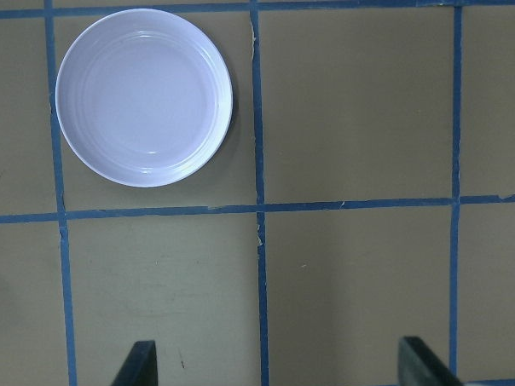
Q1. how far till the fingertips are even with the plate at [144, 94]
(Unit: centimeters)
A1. 33.1 centimeters in the pointing direction.

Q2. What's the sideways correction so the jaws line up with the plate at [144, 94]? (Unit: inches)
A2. I'd say 5.3 inches to the left.

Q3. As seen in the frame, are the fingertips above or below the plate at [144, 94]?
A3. In the frame, the fingertips are below the plate at [144, 94].

